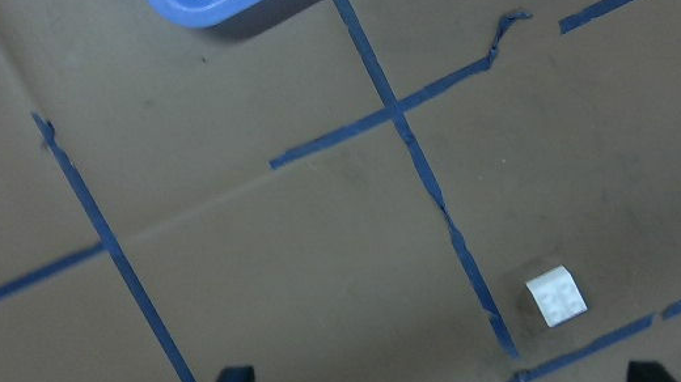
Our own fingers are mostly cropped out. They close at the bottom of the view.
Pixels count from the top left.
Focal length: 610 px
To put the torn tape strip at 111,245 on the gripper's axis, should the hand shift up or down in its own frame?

down

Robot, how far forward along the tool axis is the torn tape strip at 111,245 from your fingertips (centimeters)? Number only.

30.3

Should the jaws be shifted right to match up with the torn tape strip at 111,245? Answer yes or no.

No

